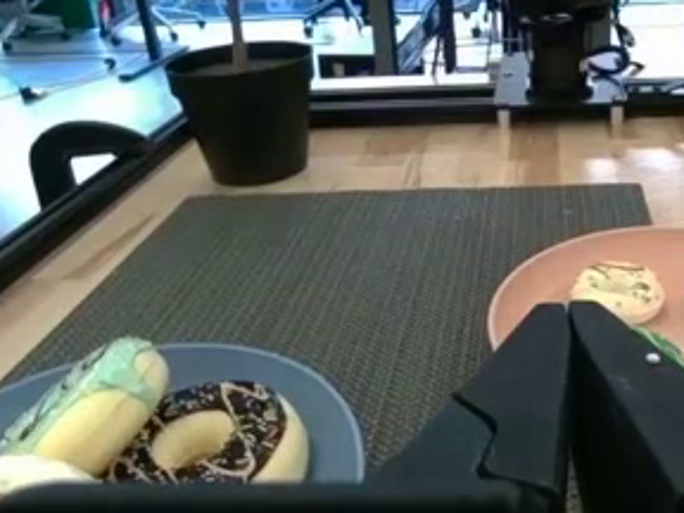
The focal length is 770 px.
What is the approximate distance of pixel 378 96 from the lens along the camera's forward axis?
745 millimetres

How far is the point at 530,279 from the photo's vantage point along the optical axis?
0.382 metres

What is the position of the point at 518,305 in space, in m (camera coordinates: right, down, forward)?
(0.086, 0.024, 0.366)

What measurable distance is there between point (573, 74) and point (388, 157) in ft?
0.624

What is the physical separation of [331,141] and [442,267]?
27.1 centimetres

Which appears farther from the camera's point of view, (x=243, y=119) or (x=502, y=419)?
(x=243, y=119)

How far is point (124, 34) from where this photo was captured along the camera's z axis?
14.084 feet

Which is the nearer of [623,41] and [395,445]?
[395,445]

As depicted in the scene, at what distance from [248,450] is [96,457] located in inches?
1.88

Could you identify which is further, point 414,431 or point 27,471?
point 414,431

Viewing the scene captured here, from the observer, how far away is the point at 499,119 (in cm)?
68.3

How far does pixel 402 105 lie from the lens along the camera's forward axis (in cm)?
71.0

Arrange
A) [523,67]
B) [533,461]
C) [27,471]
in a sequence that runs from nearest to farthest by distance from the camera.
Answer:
[533,461] < [27,471] < [523,67]

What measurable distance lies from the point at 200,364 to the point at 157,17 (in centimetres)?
404.4

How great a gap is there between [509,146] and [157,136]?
30.4cm

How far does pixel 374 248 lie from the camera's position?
491 mm

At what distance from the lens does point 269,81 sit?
0.583 metres

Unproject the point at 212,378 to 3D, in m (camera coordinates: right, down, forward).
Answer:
(-0.053, 0.052, 0.350)

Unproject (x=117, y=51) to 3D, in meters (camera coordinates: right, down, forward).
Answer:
(-1.144, -1.081, 4.280)

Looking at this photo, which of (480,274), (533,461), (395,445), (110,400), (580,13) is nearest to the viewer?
(533,461)

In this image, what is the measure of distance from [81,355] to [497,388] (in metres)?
0.378

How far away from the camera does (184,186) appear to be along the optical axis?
0.631 meters

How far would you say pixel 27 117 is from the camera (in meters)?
3.707
